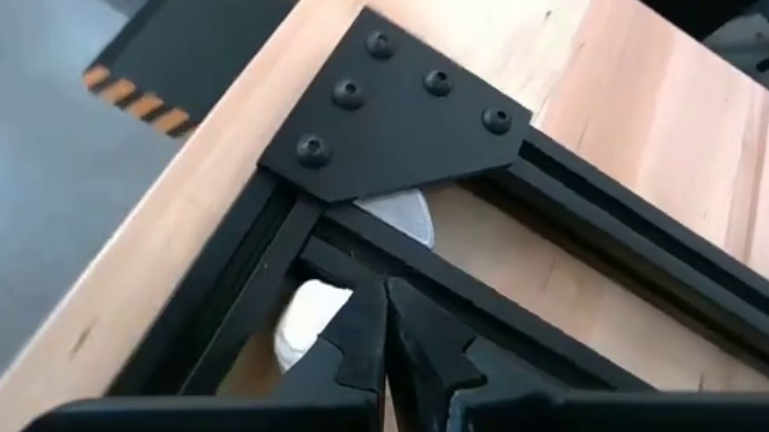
### How far should the jaws open to grab the bolted corner plate in cm? No need to be exact. Don't use digits.
Four centimetres.

